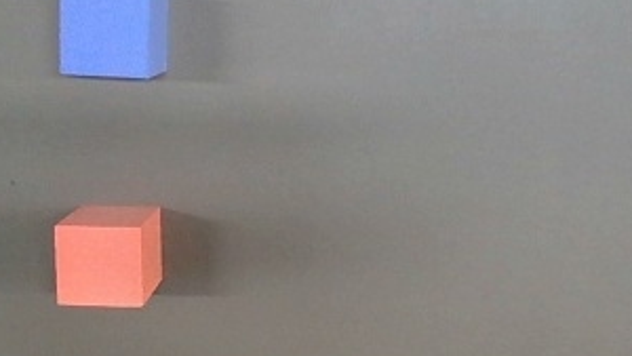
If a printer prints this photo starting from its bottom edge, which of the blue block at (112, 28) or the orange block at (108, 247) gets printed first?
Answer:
the orange block
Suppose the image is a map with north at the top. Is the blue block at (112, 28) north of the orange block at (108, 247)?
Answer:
yes
